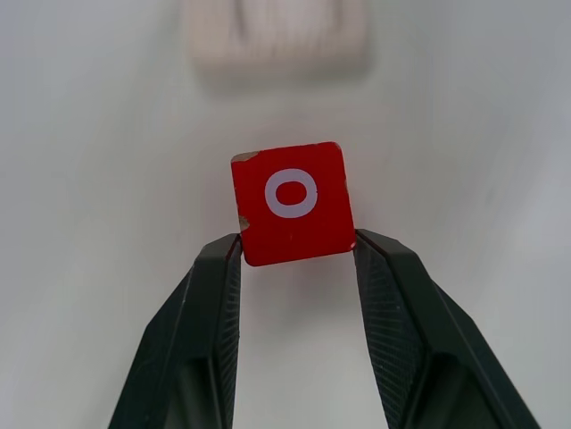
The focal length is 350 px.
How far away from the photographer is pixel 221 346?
6.2 centimetres

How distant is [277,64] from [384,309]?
86mm

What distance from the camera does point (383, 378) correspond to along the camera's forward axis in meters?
0.075

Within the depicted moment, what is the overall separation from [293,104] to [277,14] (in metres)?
0.029

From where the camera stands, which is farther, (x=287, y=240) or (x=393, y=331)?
(x=287, y=240)

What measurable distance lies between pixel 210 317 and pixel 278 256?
0.109 ft

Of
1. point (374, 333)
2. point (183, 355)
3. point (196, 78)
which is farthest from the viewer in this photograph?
point (196, 78)

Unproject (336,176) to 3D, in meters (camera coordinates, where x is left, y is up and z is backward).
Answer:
(-0.015, 0.010, -0.096)

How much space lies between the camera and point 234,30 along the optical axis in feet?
0.377

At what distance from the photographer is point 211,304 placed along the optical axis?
66 mm

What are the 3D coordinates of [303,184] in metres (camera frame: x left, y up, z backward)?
(-0.006, 0.008, -0.096)

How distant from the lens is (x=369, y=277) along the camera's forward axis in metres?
0.086

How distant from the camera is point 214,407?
0.064 metres

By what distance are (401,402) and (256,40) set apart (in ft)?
0.360

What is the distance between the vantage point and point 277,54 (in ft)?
0.384

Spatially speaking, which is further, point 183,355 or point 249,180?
point 249,180

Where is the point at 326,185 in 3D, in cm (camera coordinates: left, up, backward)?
(-1.2, 0.8, -9.6)

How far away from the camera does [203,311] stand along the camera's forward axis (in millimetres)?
65

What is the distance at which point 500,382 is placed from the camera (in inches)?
2.21

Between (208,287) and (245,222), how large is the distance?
0.028 meters

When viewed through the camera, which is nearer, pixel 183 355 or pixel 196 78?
pixel 183 355

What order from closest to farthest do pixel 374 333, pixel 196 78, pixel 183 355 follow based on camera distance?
pixel 183 355 < pixel 374 333 < pixel 196 78

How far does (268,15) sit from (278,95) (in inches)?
1.00
